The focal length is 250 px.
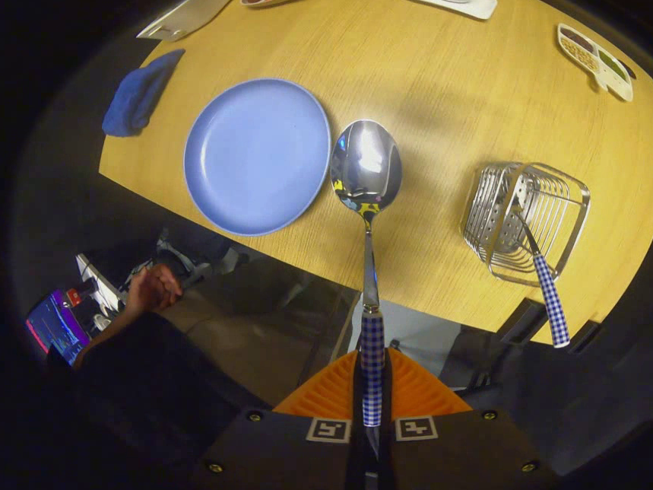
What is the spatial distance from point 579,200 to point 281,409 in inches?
13.73

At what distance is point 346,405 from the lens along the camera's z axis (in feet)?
0.261

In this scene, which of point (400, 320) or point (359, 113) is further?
point (400, 320)

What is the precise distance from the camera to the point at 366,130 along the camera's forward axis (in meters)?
0.136

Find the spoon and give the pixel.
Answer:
(368, 170)

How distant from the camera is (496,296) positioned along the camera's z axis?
0.240 meters

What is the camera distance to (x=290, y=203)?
0.263 metres

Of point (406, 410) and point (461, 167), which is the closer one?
point (406, 410)

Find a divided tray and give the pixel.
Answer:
(597, 62)

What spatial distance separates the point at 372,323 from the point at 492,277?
0.200 meters

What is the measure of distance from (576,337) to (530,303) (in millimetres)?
158

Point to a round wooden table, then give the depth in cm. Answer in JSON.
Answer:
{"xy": [446, 109], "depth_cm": 19.6}

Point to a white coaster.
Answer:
(446,1)

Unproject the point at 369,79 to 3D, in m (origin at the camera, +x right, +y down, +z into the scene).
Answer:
(0.034, -0.203, 0.207)

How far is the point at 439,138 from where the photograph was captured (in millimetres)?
210

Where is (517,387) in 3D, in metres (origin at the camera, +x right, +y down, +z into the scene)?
(0.645, 0.591, 0.545)

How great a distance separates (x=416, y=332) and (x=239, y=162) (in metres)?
1.114

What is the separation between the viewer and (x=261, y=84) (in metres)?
0.218

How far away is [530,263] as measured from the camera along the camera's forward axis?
8.34 inches

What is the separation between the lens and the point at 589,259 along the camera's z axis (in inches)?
7.17
